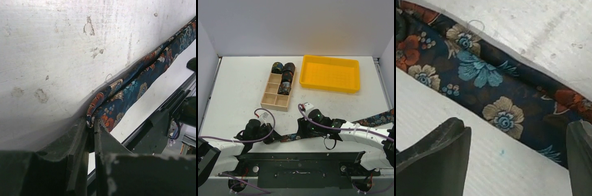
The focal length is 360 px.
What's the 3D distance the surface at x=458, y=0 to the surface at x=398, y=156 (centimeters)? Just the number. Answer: 13.5
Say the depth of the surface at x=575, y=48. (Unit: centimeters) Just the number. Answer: 19.2
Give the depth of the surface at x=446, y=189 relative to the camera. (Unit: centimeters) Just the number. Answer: 11.3
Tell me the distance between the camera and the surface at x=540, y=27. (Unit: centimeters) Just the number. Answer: 19.9
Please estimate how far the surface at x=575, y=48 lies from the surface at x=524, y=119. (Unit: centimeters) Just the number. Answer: 4.9
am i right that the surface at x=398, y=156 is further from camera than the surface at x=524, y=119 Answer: no
